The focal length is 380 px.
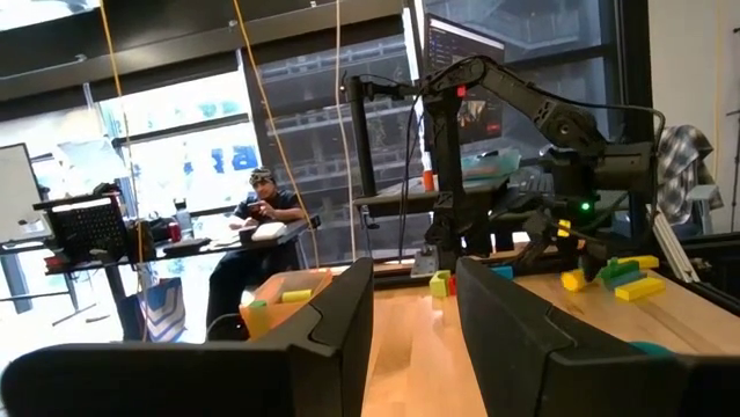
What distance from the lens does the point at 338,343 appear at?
0.059 m

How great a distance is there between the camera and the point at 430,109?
70.8 cm

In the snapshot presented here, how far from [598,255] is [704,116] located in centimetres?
291.7

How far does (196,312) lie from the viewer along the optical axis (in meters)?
2.932

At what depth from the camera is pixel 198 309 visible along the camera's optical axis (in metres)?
2.933

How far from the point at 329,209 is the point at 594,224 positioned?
9.467ft

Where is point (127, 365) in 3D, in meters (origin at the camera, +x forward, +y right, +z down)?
(0.035, -0.023, 0.015)

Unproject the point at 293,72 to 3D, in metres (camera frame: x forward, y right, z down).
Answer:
(3.233, -0.657, -1.169)

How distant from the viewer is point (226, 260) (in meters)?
2.551

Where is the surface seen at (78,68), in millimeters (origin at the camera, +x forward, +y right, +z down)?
(3237, -2521, -1205)

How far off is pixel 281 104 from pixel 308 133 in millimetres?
339

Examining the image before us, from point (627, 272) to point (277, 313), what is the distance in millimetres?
588

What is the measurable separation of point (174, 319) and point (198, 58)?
7.171ft

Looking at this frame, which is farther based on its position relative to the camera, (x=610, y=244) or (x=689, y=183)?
(x=689, y=183)

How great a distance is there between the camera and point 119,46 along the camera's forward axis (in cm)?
316.0

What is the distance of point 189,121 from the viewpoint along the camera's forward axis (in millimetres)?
3364

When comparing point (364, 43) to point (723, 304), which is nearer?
point (723, 304)

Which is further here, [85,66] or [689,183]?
[85,66]

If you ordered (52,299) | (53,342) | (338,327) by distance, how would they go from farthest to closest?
(52,299) → (53,342) → (338,327)

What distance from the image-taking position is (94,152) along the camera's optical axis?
330.0 cm

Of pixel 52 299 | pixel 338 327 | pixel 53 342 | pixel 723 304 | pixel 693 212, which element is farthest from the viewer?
pixel 52 299

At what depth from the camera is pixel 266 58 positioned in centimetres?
322.9

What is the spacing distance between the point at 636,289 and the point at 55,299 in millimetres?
4419
